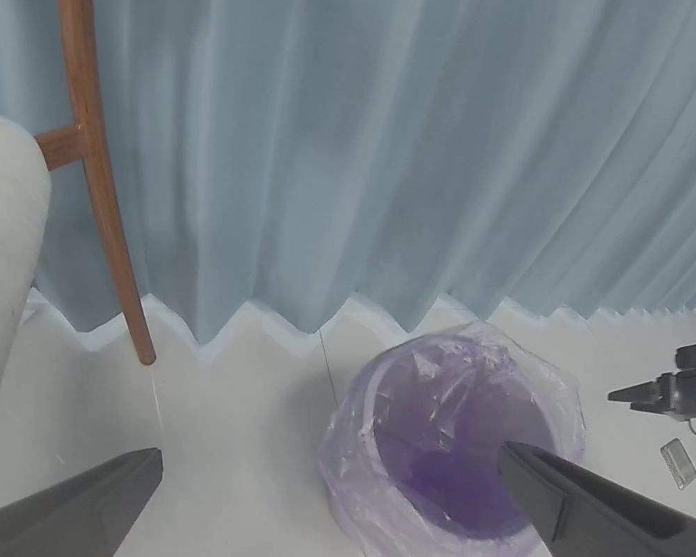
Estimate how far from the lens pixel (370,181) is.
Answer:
It's roughly 425 mm from the lens.
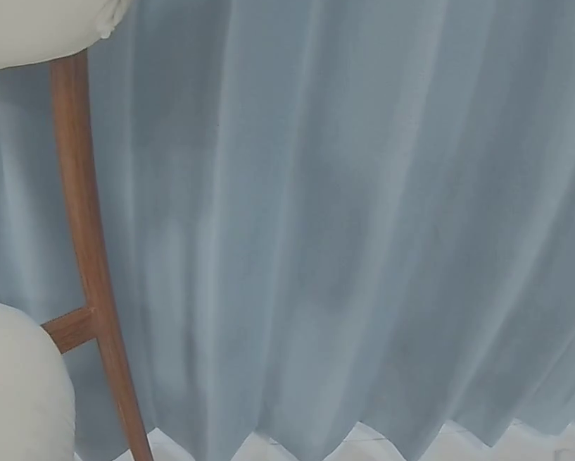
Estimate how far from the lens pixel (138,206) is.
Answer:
It's roughly 378 mm from the lens.
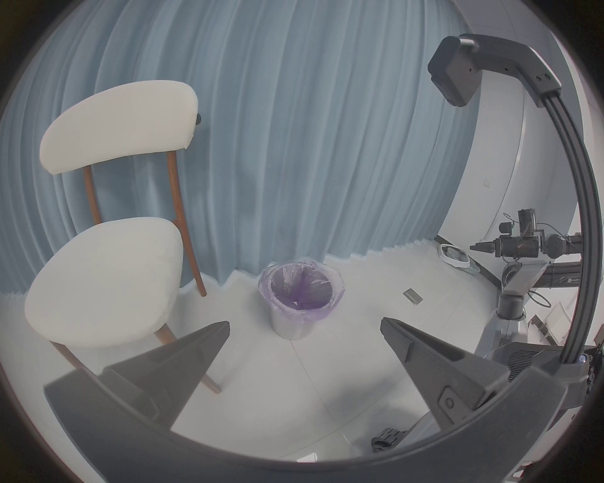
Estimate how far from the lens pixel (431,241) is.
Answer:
It's roughly 1686 mm from the lens.
